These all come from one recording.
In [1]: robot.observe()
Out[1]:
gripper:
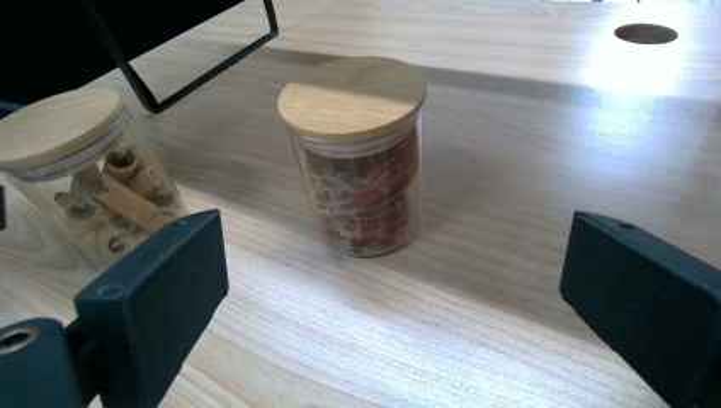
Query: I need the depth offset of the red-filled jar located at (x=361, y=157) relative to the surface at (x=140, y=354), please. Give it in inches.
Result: 3.5 inches.
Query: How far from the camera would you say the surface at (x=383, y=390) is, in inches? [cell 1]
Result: 5.8 inches.
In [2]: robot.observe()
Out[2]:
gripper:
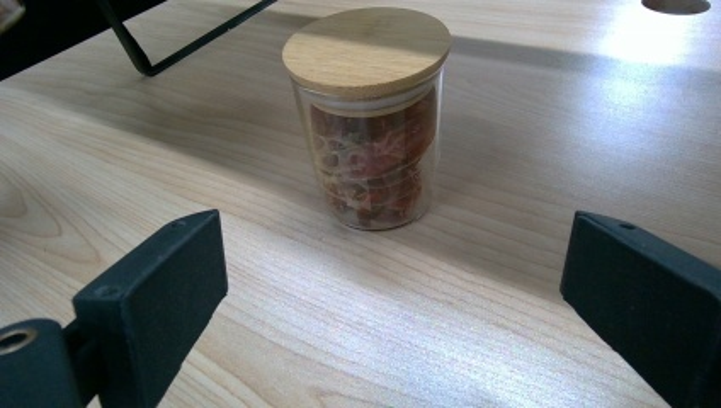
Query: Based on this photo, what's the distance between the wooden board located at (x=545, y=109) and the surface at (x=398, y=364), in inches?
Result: 7.2 inches.
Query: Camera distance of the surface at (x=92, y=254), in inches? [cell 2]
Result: 7.5 inches.
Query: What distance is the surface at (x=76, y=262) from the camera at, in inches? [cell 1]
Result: 8.6 inches.
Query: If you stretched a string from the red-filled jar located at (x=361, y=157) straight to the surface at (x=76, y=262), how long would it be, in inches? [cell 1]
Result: 7.5 inches.
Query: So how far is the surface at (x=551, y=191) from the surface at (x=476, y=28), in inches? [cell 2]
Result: 7.7 inches.
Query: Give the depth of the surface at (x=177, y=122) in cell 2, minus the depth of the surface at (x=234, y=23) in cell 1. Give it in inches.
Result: -9.1 inches.
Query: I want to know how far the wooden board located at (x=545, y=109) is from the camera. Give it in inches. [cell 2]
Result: 9.1 inches.
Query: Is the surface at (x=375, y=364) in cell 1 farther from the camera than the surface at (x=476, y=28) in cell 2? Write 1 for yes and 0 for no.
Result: 0
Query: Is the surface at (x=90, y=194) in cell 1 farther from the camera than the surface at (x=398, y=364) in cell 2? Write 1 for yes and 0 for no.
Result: 1
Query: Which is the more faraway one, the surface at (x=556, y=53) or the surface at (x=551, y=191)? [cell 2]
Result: The surface at (x=556, y=53).
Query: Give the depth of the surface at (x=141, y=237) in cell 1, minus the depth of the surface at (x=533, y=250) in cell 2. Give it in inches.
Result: 1.5 inches.
